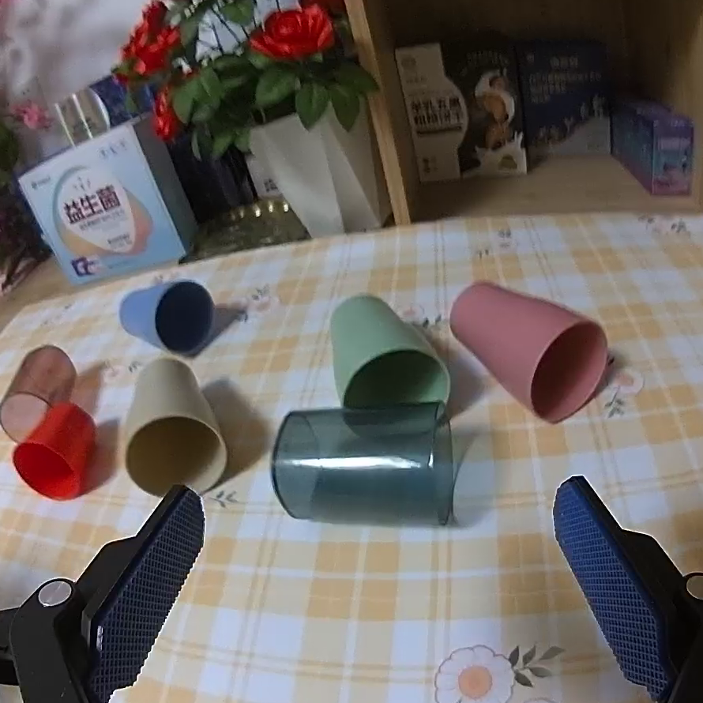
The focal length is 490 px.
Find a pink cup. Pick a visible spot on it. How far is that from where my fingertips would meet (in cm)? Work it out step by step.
Where the fingertips would meet: at (378, 497), depth ~ 12.9 cm
Pink cup: at (529, 325), depth ~ 29.0 cm
Forward = object depth - fingertip depth = 29.0 - 12.9 = 16.1 cm
Right of the fingertips ~ 9.4 cm
Down from the fingertips ~ -6.0 cm
Total distance = sqrt(forward**2 + right**2 + down**2) = sqrt(16.1**2 + 9.4**2 + (-6.0)**2) = 19.6 cm
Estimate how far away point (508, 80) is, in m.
0.61
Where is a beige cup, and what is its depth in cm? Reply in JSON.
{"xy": [174, 443], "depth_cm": 34.8}
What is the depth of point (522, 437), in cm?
31.1
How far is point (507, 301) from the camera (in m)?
0.32
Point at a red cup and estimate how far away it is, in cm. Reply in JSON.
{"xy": [42, 464], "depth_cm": 34.7}
